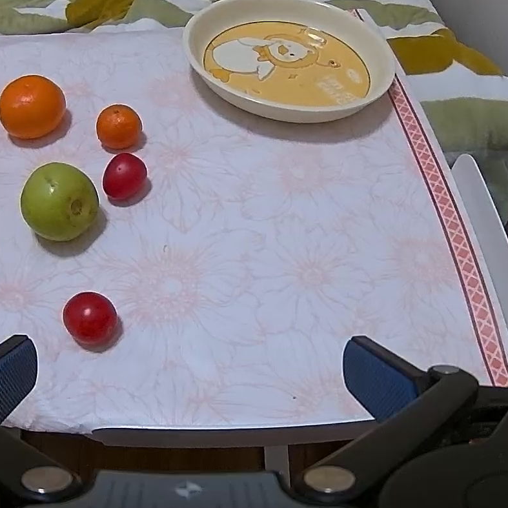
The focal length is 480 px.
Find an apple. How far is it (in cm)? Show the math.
Pixel: (59, 194)
Endpoints: (30, 176), (87, 227)
Apparent size = sqrt((87 - 30)^2 + (227 - 176)^2) = 76 px
Physical size: about 5.2 cm
Depth = focal length * physical size / apparent size = 480 * 5.2 / 76 = 32.8 cm
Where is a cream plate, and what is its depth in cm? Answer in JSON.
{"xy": [281, 57], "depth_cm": 45.3}
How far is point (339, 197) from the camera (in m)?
0.355
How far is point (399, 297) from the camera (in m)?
0.303
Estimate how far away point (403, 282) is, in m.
0.310
